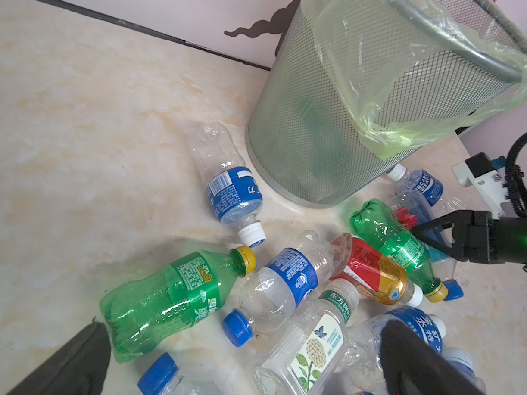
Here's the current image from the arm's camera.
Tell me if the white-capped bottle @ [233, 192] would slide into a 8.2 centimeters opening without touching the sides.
Yep
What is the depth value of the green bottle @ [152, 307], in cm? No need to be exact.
I'd say 26 centimeters.
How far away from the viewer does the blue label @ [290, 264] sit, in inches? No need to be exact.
13 inches.
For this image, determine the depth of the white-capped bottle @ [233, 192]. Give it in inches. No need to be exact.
Somewhere near 14 inches.
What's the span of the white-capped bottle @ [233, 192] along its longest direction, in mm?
It's 165 millimeters long.
